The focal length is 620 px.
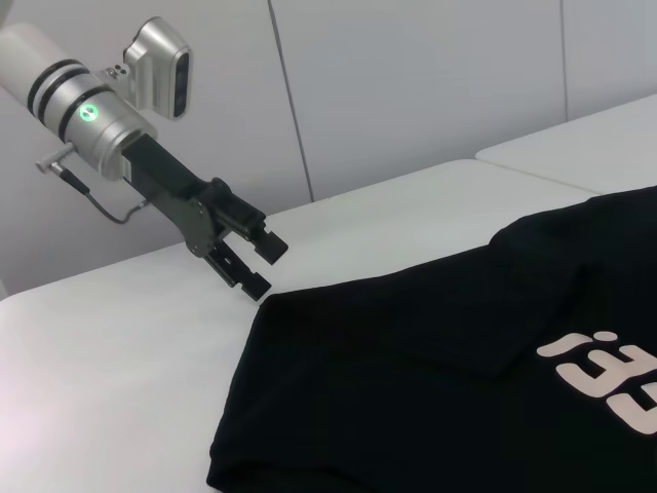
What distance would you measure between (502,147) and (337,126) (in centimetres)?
22.0

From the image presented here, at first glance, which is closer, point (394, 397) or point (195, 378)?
point (394, 397)

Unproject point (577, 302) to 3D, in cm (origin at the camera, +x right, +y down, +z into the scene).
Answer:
(16.6, 3.8, 42.9)

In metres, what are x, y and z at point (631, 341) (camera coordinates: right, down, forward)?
(0.179, 0.057, 0.379)

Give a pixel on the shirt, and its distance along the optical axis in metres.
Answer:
[430, 359], 0.398 metres

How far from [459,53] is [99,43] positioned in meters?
0.44

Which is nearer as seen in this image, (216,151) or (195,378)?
(195,378)

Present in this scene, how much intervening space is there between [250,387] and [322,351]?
56mm

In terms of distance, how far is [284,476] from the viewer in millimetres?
325

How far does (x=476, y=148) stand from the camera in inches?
34.46

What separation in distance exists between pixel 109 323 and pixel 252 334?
0.17 m

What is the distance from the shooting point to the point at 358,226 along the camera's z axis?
656 mm

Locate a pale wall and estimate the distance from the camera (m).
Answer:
(412, 82), 0.813 m

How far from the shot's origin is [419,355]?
0.40 metres

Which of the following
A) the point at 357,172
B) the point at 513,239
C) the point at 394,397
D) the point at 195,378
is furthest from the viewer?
the point at 357,172

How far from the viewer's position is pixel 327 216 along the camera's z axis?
70.6 cm

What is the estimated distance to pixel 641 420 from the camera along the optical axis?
0.32 meters

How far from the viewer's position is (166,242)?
2.563 feet

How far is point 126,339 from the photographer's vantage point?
520 millimetres
